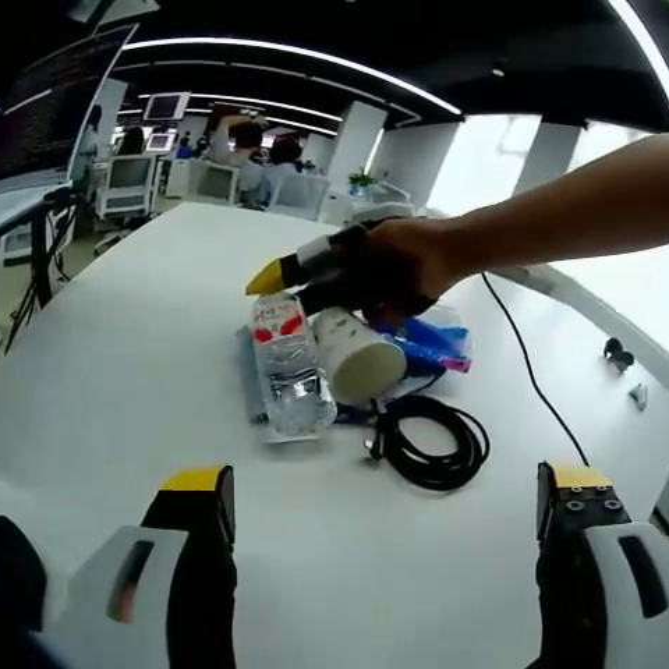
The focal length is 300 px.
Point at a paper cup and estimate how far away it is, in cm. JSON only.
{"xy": [363, 363], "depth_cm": 24.1}
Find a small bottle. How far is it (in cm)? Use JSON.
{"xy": [300, 404], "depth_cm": 21.5}
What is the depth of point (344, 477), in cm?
20.7
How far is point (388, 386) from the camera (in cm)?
27.1
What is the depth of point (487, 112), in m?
3.056
